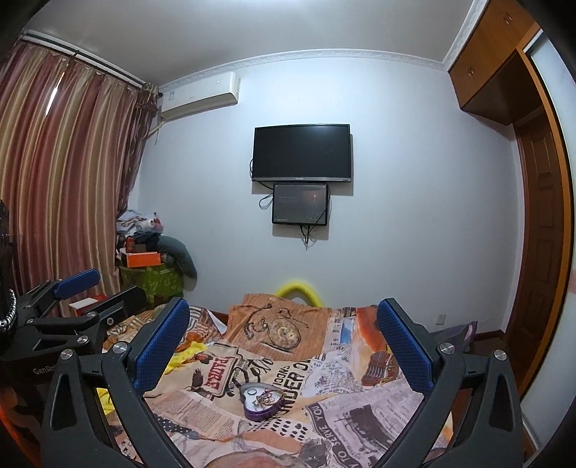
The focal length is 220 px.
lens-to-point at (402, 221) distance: 1.45 meters
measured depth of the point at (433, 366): 0.07 meters
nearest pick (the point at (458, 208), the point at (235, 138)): The point at (458, 208)
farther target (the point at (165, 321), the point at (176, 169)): The point at (176, 169)
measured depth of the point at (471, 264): 1.30 meters
